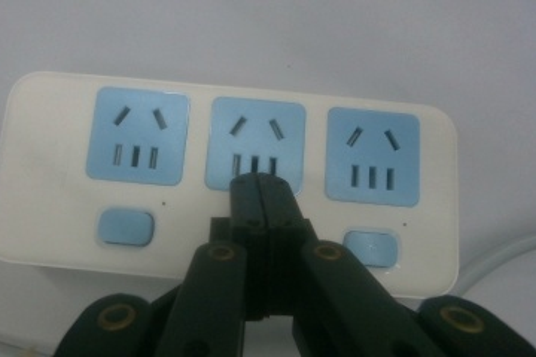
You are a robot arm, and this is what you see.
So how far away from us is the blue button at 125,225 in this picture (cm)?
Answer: 10.5 centimeters.
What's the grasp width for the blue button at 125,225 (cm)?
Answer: 1.1 centimeters.
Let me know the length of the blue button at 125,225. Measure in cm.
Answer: 1.7 centimeters.
